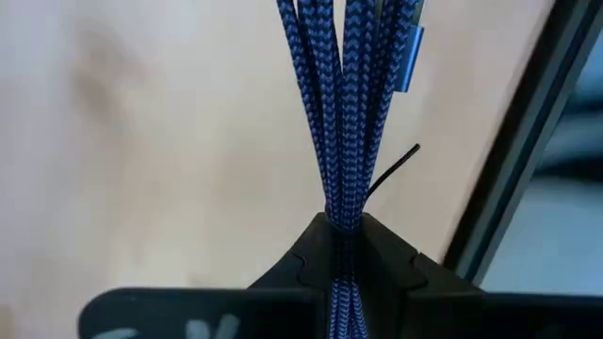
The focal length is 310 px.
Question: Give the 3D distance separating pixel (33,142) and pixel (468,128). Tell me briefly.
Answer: About 24.9cm apart.

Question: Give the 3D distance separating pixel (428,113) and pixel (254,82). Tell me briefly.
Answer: About 10.1cm apart.

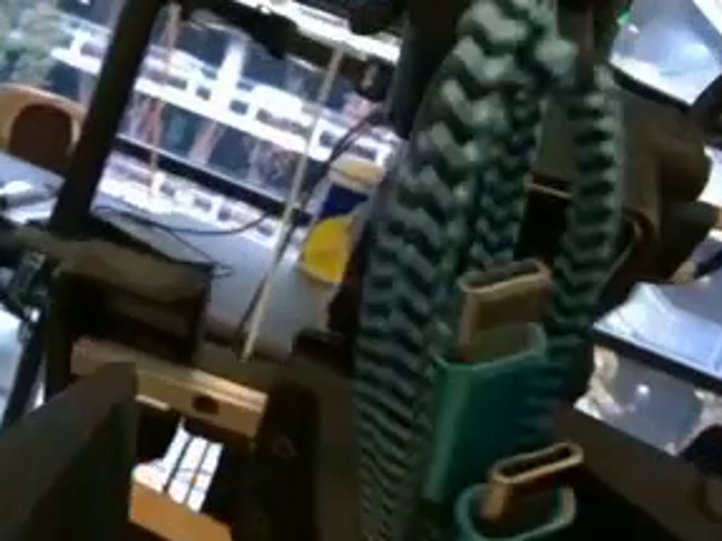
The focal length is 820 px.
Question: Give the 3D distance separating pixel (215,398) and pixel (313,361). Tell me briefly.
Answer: About 2.6cm apart.

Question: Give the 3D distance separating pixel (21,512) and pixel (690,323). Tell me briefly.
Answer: About 352.1cm apart.

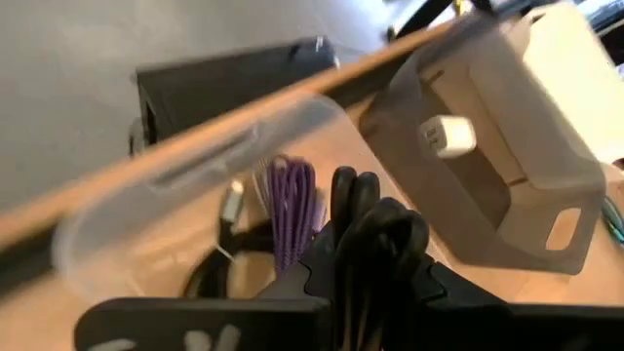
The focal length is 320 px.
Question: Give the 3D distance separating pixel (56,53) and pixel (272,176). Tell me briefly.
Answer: About 107.7cm apart.

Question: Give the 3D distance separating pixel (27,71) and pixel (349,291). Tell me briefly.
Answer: About 116.2cm apart.

